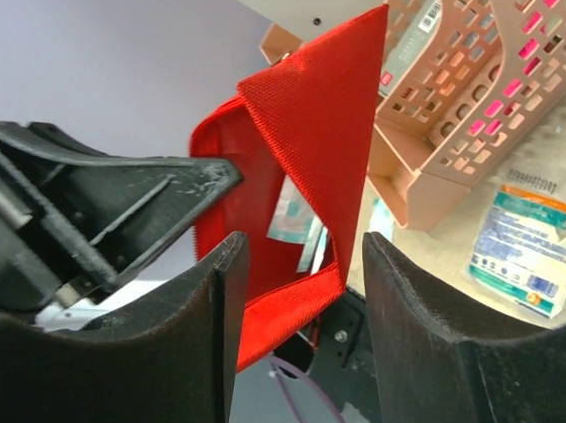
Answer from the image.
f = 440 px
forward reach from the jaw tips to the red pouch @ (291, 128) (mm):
35
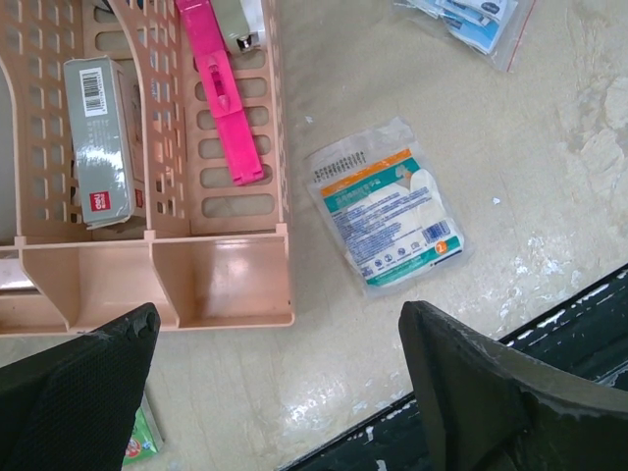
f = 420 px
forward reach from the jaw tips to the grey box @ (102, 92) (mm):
183
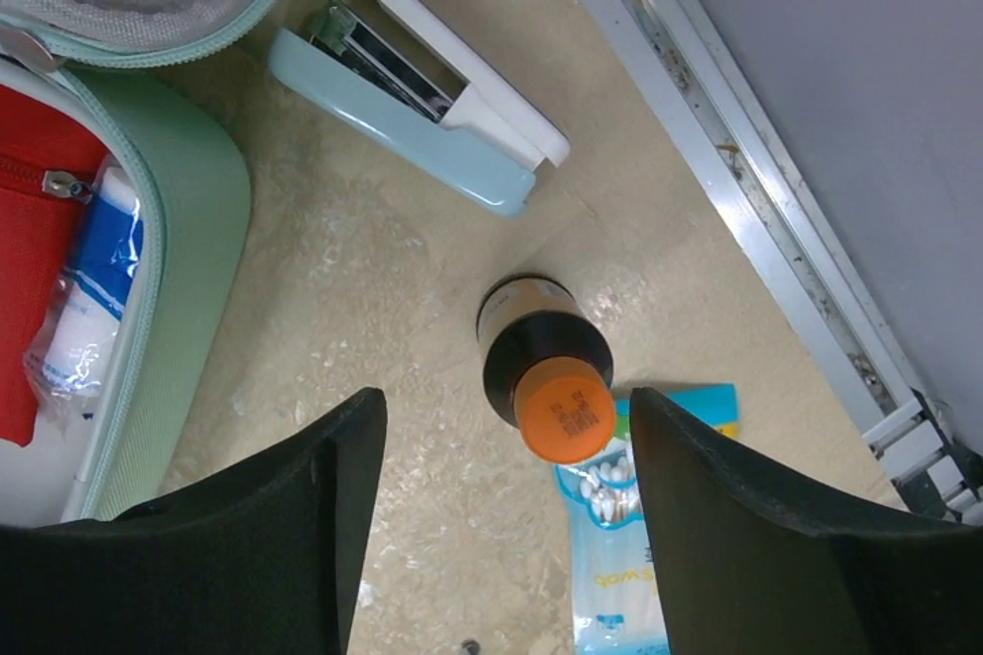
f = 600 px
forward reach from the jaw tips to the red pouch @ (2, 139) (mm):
86
